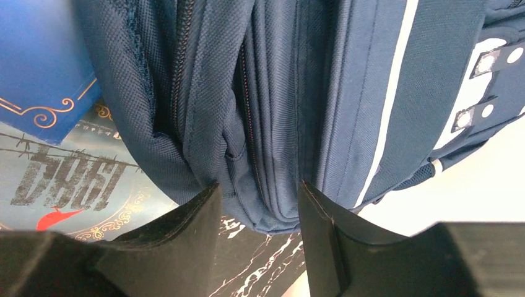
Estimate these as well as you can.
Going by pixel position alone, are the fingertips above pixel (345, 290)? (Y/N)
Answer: Y.
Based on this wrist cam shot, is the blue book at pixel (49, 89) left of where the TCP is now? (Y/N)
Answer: Y
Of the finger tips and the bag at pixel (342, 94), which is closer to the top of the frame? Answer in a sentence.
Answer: The bag at pixel (342, 94) is closer to the top edge than the finger tips.
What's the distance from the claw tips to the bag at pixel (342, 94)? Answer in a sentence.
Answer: The straight-line distance between the gripper tips and the bag at pixel (342, 94) is 6.5cm.
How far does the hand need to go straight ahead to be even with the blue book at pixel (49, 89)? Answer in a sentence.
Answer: The remaining forward travel before the fingers are even with the blue book at pixel (49, 89) is 1.2cm.
